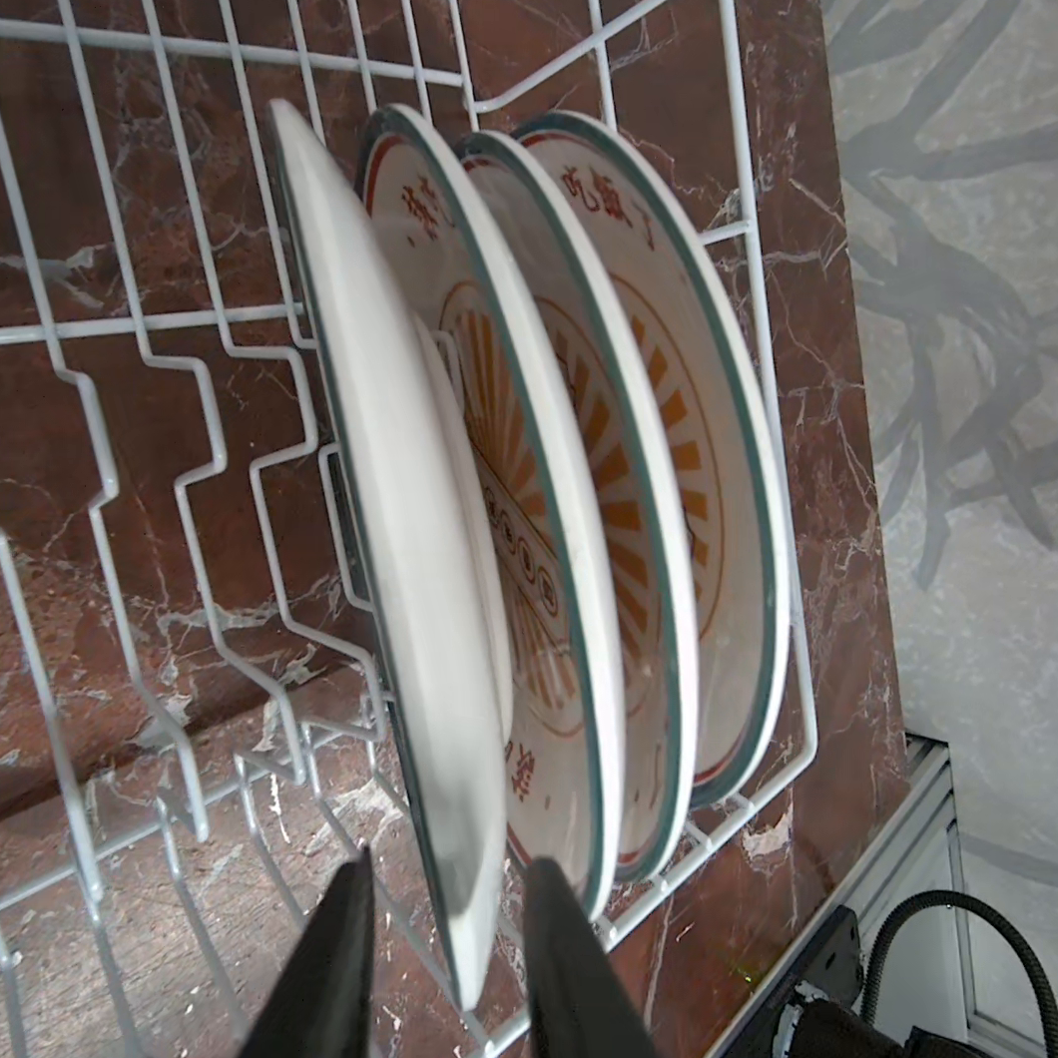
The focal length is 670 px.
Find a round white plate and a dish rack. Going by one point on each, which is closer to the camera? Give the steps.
Round white plate: pixel (635, 223), depth ≈ 14.4 cm
Dish rack: pixel (203, 788), depth ≈ 24.8 cm
Depths: 14.4 < 24.8
Closer to the camera: round white plate
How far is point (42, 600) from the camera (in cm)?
21.8
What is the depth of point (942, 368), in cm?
56.6
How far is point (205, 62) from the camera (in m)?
0.245
